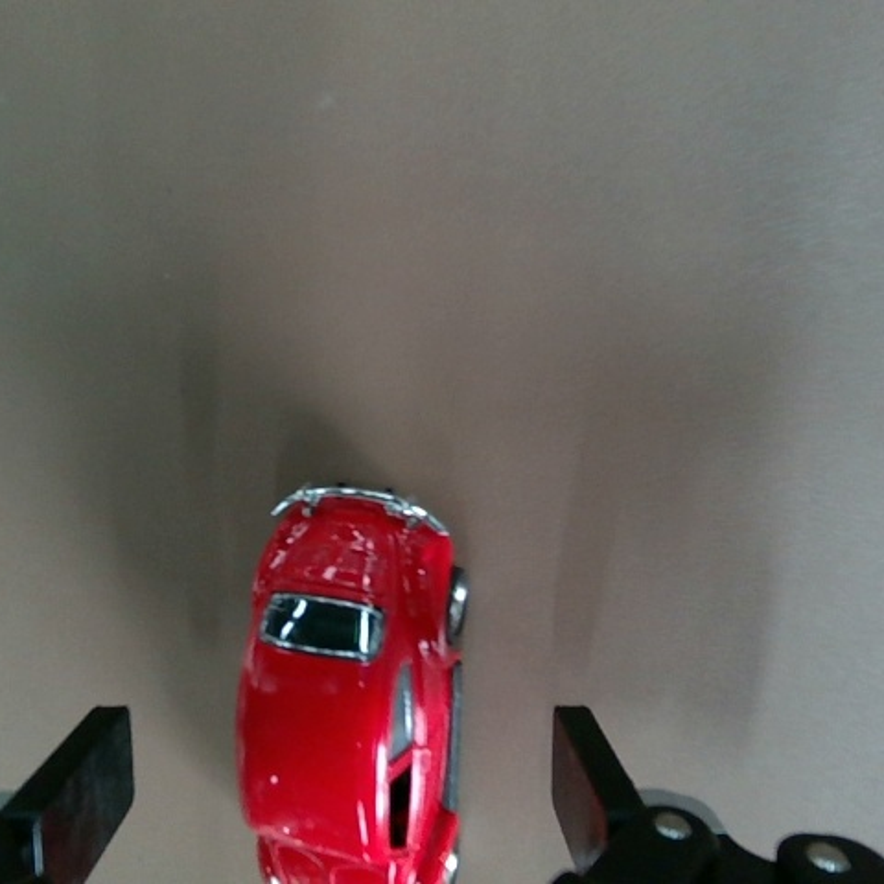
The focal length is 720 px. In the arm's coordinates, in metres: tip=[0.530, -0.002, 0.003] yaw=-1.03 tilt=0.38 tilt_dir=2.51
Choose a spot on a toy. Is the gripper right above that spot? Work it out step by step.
Toy: at (347, 709)
Spot straight below the gripper: (344, 719)
Error right in the picture: about 0.012 m
Error up in the picture: about 0.021 m
Picture right, in the arm's axes = (cos(yaw), sin(yaw)) = (cos(-1.03), sin(-1.03)) = (0.515, -0.857)
Picture up, in the arm's axes = (-sin(yaw), cos(yaw)) = (0.857, 0.515)
Move = error right * picture right + error up * picture up = 0.012 * (0.515, -0.857) + 0.021 * (0.857, 0.515) = (0.024, 0.001) m
New position = tip + move = (0.530, -0.002) + (0.024, 0.001) = (0.554, -0.001) m
Length of the move = sqrt(0.024^2 + 0.001^2) = 0.024 m
Lined up (within 0.02 m)? 0.024 >= 0.02, so no
